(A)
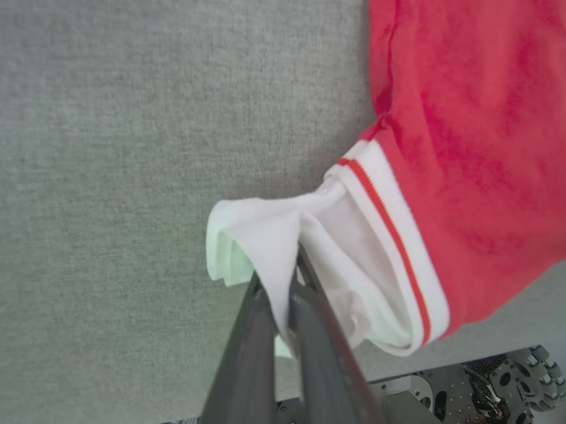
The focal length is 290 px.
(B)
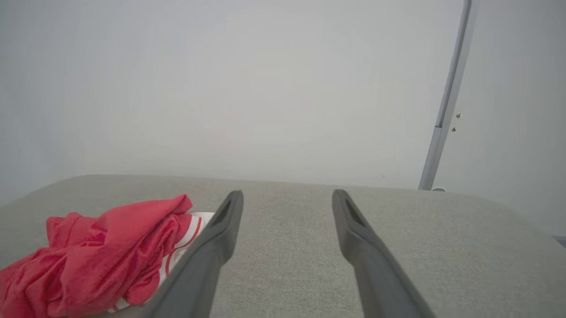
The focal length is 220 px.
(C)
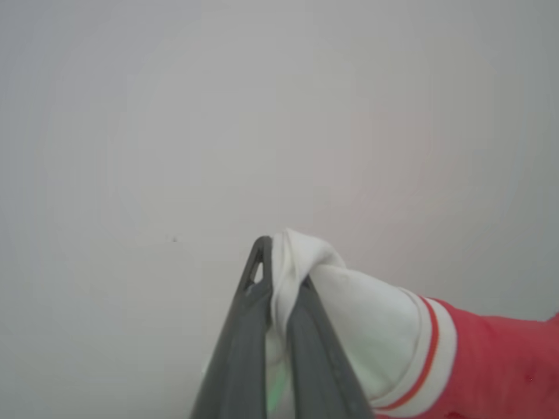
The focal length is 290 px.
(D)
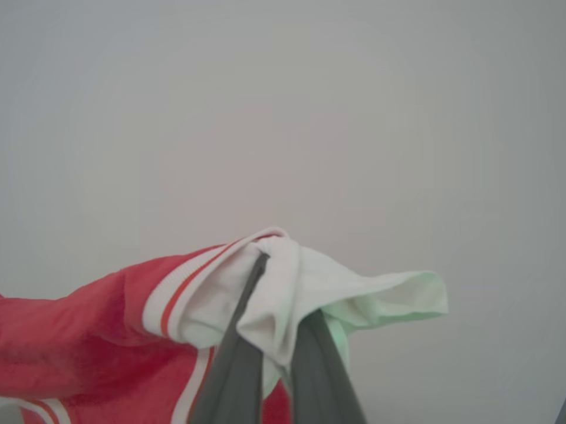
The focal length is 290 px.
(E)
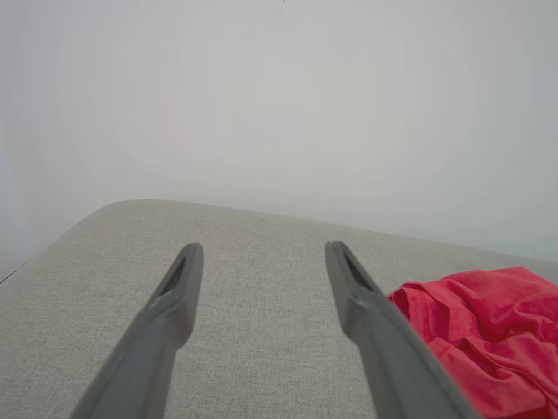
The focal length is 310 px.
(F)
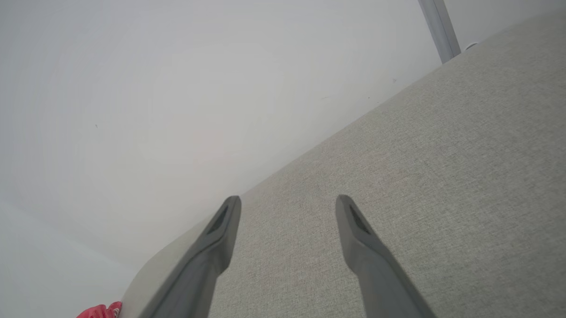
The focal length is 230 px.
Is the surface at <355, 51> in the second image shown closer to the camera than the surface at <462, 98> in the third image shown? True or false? false
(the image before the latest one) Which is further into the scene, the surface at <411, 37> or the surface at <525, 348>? surface at <411, 37>
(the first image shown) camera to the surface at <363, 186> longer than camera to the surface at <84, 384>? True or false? false
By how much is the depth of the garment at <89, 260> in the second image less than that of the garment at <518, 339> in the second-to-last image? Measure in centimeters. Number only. 7.1
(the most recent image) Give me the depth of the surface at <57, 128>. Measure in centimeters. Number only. 61.5
